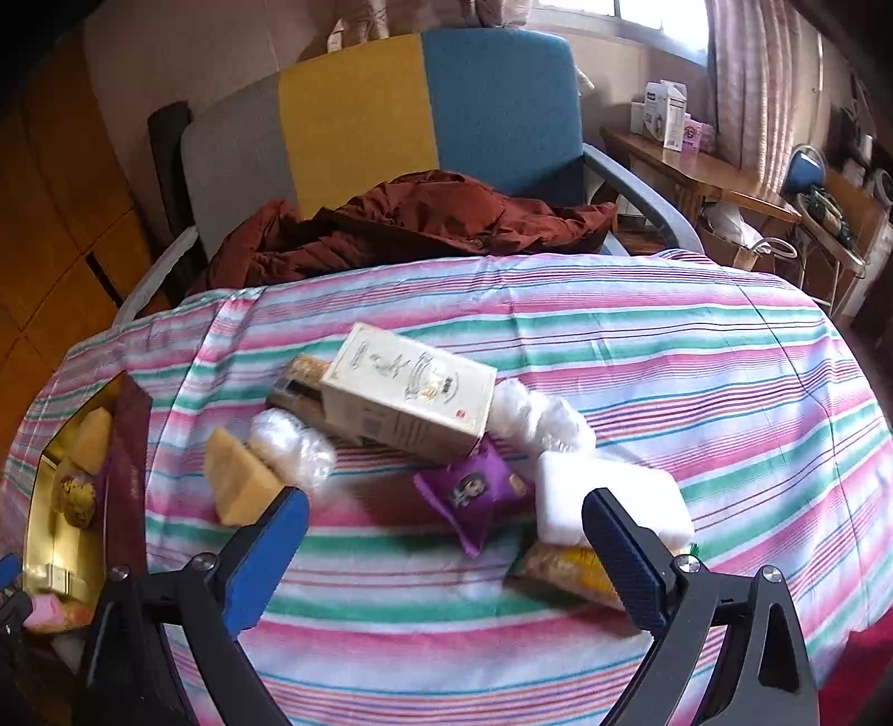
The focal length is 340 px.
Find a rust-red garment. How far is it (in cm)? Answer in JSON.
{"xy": [426, 215], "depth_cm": 44.1}
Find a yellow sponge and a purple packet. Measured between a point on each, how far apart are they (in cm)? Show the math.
Yellow sponge: at (246, 487), depth ≈ 16.6 cm
Purple packet: at (473, 490), depth ≈ 18.8 cm
Difference in the image plane ≈ 12.8 cm
Depth difference = 18.8 − 16.6 = 2.2 cm
Total distance = √(difference in the image plane² + depth difference²) = √(12.8² + 2.2²) = 13.0 cm
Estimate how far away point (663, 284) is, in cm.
32.4
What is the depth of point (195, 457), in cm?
24.7
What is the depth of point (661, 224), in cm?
45.6
